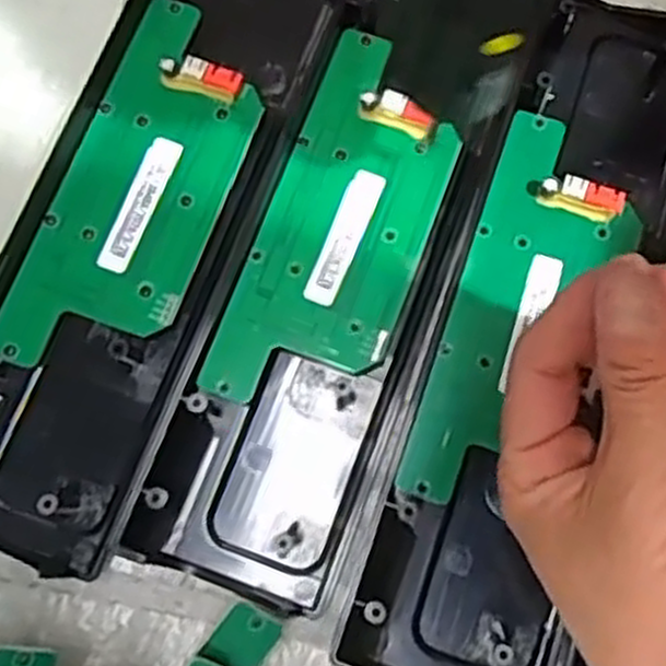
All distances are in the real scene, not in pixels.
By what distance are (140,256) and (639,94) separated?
0.193 metres

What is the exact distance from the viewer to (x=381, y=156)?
0.301 meters

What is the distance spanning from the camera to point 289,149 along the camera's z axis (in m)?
0.304

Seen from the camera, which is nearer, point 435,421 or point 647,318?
point 647,318

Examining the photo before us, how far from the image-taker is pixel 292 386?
0.297 m

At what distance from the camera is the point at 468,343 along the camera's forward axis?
0.944 ft

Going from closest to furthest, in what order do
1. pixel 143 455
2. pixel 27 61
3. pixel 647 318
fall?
1. pixel 647 318
2. pixel 143 455
3. pixel 27 61

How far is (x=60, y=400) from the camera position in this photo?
0.301 metres

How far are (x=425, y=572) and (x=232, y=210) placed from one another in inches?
5.42

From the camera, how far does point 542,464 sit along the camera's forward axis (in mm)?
225

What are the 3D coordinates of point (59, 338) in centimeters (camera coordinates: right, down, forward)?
(-9.1, 0.1, 30.2)

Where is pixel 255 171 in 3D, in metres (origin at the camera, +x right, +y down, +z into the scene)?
(-0.027, -0.057, 0.306)

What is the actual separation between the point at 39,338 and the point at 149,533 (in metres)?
0.074

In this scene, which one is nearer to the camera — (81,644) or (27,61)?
(81,644)

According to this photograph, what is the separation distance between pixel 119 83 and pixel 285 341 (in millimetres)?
111

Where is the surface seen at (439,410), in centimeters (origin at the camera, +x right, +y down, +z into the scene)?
(3.5, 2.5, 28.3)

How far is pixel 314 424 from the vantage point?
295mm

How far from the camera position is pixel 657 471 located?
7.56 inches

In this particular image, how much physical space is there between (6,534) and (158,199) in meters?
0.118

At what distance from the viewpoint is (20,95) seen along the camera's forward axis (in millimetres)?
327

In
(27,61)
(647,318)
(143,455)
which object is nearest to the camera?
(647,318)

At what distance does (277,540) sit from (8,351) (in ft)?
0.355

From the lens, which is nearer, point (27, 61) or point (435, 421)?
point (435, 421)
